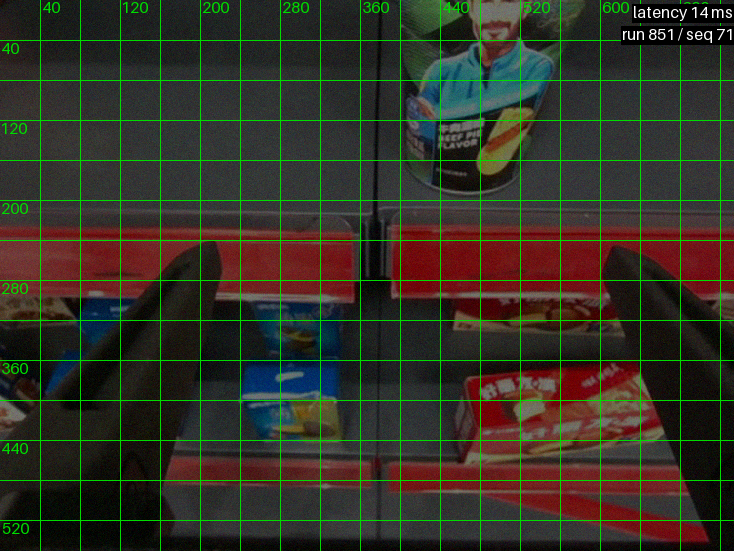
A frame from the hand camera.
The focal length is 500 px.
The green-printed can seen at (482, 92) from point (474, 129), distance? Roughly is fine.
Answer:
18 mm
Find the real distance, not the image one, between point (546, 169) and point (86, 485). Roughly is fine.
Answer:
Somewhere around 257 mm.
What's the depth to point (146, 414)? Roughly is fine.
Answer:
Maybe 85 mm.
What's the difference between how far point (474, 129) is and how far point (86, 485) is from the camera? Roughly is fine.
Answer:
It's 162 mm deeper.
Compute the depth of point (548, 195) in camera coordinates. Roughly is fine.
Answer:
Approximately 257 mm.
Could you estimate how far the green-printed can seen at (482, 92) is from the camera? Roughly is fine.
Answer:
Roughly 215 mm.
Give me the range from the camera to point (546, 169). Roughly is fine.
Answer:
Maybe 268 mm.
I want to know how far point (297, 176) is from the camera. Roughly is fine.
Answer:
271 mm.
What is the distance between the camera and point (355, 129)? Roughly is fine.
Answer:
Depth: 293 mm.
